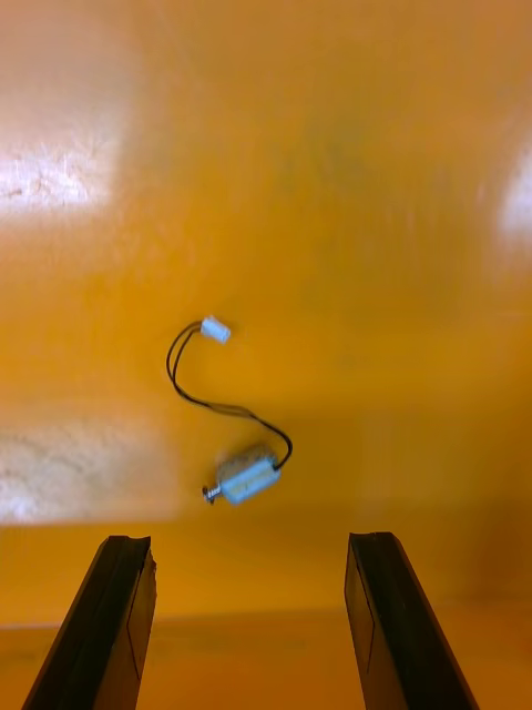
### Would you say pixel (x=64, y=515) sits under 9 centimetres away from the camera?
Nope

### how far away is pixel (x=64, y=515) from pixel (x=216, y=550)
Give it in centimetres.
Roughly 5.9 centimetres

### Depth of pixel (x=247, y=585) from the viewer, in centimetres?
Roughly 17.9 centimetres

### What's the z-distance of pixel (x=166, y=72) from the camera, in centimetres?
Roughly 11.6 centimetres

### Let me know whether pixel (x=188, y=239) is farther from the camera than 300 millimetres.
Nope

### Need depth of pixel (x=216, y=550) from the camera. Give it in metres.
Roughly 0.171 metres

